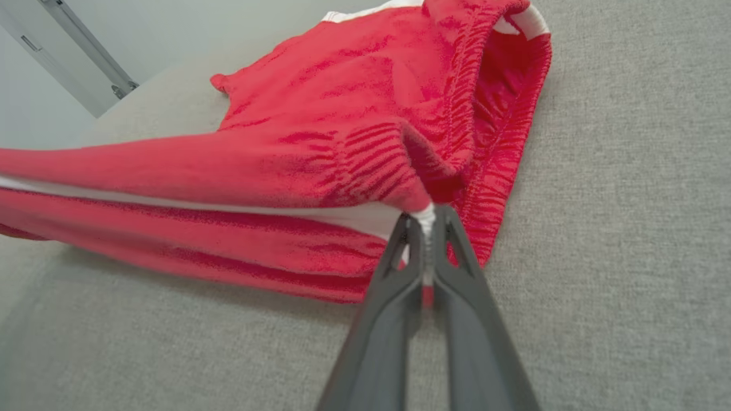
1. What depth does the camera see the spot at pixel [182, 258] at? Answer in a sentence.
In this image, the depth of the spot at pixel [182, 258] is roughly 8.1 inches.
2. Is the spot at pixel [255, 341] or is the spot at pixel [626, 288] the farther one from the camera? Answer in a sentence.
Between the spot at pixel [255, 341] and the spot at pixel [626, 288], the greater distance from the camera belongs to the spot at pixel [255, 341].
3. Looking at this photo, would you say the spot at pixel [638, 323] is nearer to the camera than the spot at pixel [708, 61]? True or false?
true
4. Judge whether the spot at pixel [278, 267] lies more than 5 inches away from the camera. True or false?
true
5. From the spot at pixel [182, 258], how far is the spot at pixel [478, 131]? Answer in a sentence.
The straight-line distance between the spot at pixel [182, 258] and the spot at pixel [478, 131] is 6.2 inches.
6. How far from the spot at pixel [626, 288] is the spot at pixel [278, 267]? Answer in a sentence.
The Euclidean distance from the spot at pixel [278, 267] to the spot at pixel [626, 288] measures 5.1 inches.
